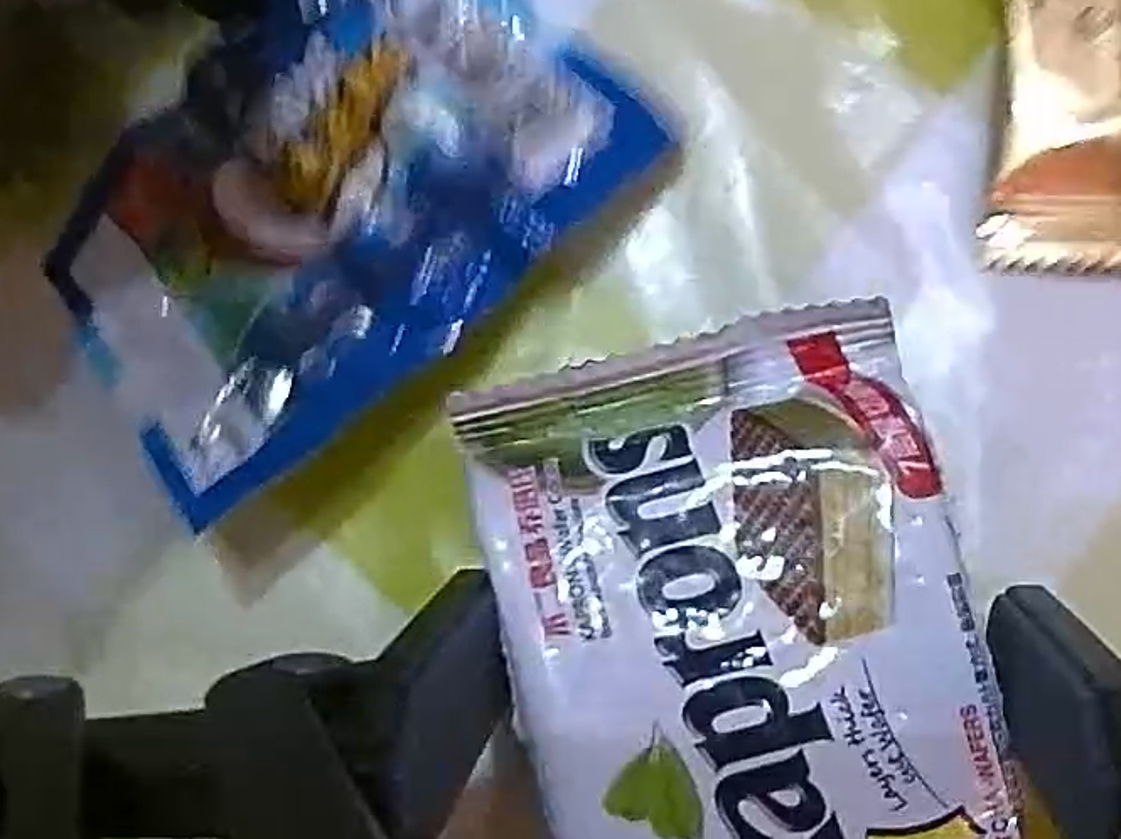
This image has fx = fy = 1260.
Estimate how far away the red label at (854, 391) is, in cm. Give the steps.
Actual span ≈ 2.4 cm
Edges: (809, 335), (938, 493)
Span in the image = √((938 − 809)² + (493 − 335)²) = 204 px
Depth = focal length × actual span ÷ span in the image = 1260 × 2.4 ÷ 204 = 14.8 cm
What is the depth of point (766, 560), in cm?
13.5
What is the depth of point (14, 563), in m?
0.170
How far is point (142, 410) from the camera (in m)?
0.165
